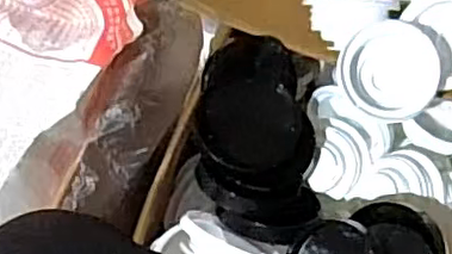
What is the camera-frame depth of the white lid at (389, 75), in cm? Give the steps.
Edge pixels: (335, 71), (443, 71)
Physical size across the view ≈ 8.7 cm
Size in the image = 443 − 335 = 108 px
Focal length ≈ 720 px
Distance from the camera = focal length × physical size / size in the image = 720 × 8.7 / 108 = 58.0 cm
